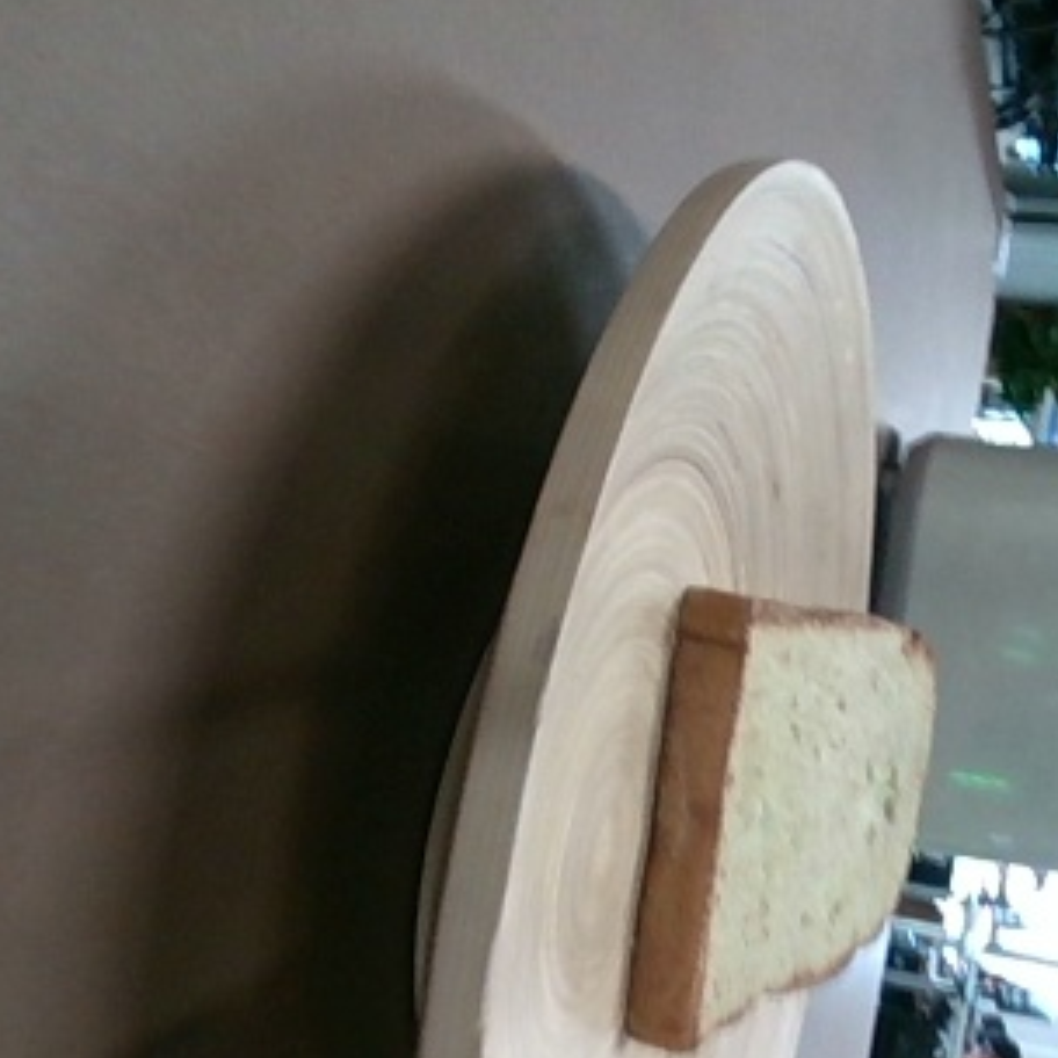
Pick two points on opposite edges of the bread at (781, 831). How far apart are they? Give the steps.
Physical span ≈ 9.0 cm
Edge pixels: (759, 997), (812, 610)
Apparent span = √((812 − 759)² + (997 − 610)²) = 391 px
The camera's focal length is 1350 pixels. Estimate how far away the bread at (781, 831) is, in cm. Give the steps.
Depth = focal length × physical span ÷ apparent span = 1350 × 9.0 ÷ 391 = 31.1 cm
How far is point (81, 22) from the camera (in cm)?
13.1
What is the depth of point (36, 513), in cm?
13.6
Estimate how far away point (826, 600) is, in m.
0.39
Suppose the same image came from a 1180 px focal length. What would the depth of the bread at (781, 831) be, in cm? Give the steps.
Depth = focal length × physical span ÷ apparent span = 1180 × 9.0 ÷ 391 = 27.2 cm
